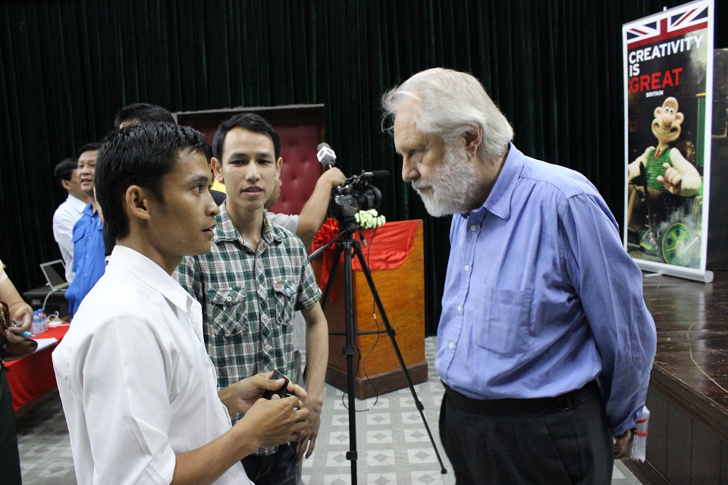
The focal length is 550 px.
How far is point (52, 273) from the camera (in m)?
4.82
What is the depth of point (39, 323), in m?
3.45
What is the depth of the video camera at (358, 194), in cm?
252.3
